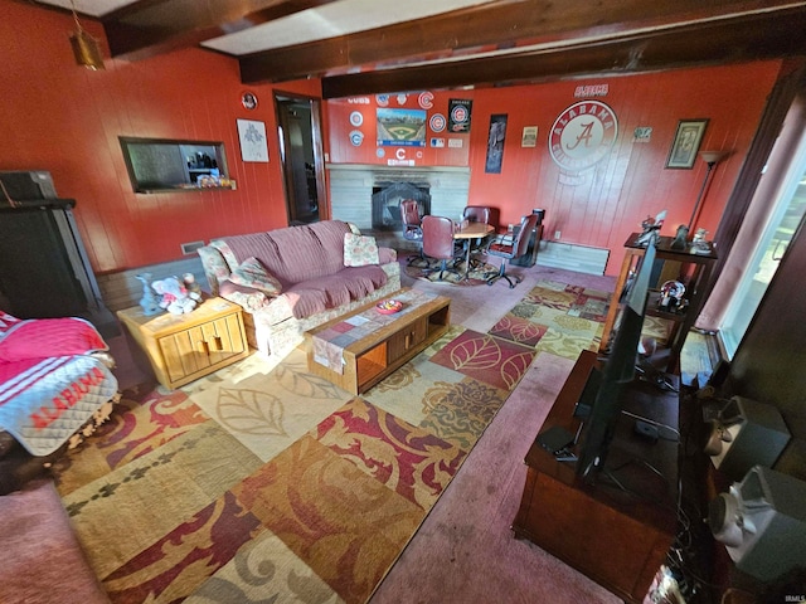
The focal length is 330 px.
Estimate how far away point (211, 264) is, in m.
2.736
